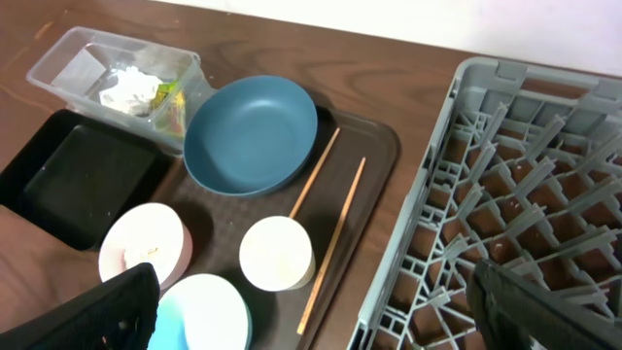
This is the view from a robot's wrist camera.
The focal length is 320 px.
Input: Suppose a robot drags the small white bowl @ (148,233) a little to the right. Relative to the image, is that away from the centre or toward the centre?
Output: toward the centre
Input: Would tapping the small white bowl @ (148,233) from the left move it closer to the middle of the image?
Output: yes
